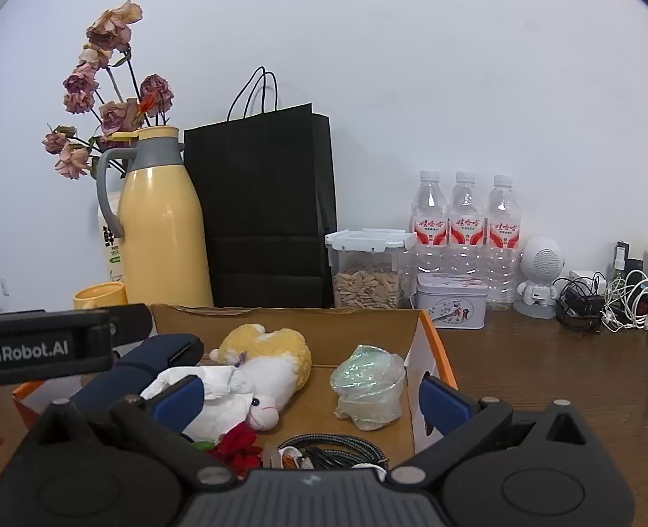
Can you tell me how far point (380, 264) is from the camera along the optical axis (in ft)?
1.48

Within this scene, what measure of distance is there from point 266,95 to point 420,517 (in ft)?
2.16

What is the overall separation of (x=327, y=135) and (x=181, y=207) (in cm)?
26.0

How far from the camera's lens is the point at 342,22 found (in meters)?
0.50

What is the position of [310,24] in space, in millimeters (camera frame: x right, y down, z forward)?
(-20, -468, 518)

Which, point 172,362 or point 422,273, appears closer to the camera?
point 172,362

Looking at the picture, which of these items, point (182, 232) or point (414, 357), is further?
point (182, 232)

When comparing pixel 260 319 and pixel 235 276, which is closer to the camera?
pixel 260 319

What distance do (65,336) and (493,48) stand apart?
68.2 centimetres

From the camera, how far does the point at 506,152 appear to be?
491 millimetres

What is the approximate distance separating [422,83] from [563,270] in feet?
1.37

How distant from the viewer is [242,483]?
49 mm

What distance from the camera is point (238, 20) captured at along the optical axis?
0.55m

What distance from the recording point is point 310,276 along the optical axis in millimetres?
504

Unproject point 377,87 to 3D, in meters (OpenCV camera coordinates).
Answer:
(0.096, -0.315, 0.523)

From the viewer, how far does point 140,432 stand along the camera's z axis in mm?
62

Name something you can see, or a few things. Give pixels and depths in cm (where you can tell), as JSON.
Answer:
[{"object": "shiny plastic bag", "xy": [367, 390], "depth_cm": 23.6}, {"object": "yellow-and-white plush toy", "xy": [277, 361], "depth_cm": 27.2}, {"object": "tin", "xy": [452, 299], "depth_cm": 43.7}, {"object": "orange-edged cardboard box", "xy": [427, 335], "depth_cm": 28.0}, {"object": "braided black cable", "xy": [334, 452]}, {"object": "red flower", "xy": [238, 445], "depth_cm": 16.1}]

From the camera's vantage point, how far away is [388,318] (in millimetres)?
331
